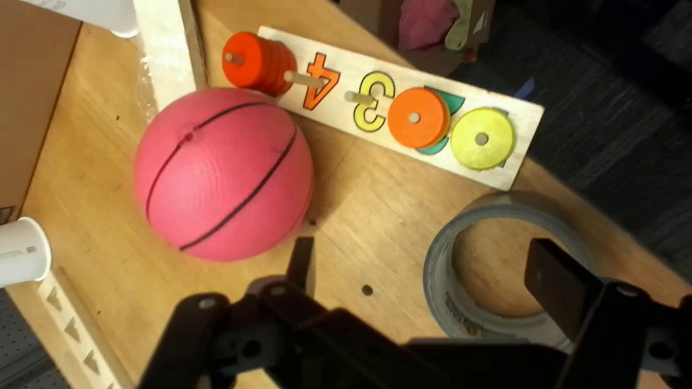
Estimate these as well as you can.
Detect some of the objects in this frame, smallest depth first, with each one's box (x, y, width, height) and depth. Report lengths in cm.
pink ball: [134, 88, 179, 174]; 22.6 cm
wooden number peg board: [258, 26, 286, 164]; 23.4 cm
yellow disc: [450, 108, 65, 62]; 23.5 cm
orange disc: [387, 88, 63, 61]; 24.1 cm
gray duct tape roll: [423, 192, 170, 159]; 25.0 cm
orange disc: [222, 32, 46, 56]; 26.5 cm
orange disc: [265, 41, 24, 55]; 28.1 cm
orange disc: [255, 38, 26, 58]; 28.2 cm
pale wooden block: [258, 26, 286, 164]; 29.0 cm
orange disc: [277, 42, 20, 54]; 29.3 cm
pale wooden block: [134, 0, 72, 111]; 33.8 cm
cardboard box: [0, 0, 80, 224]; 39.9 cm
pale wooden block: [38, 268, 96, 121]; 48.3 cm
white cup: [0, 217, 52, 70]; 50.0 cm
pink cloth: [398, 0, 62, 51]; 102.2 cm

